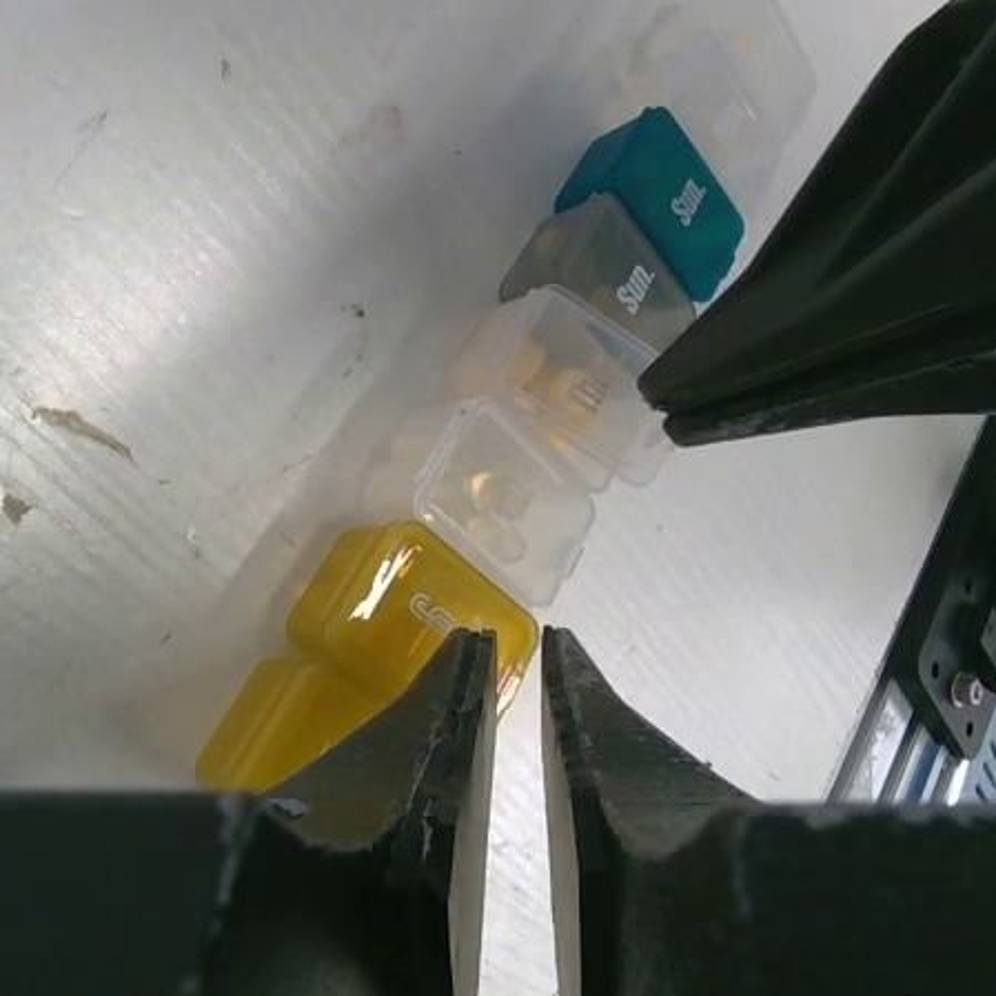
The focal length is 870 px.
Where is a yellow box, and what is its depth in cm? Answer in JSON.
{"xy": [389, 593], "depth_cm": 15.1}
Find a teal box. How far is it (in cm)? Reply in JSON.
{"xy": [644, 160], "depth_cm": 18.9}
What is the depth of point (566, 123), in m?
0.206
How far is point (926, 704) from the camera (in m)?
0.320
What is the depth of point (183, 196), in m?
0.150
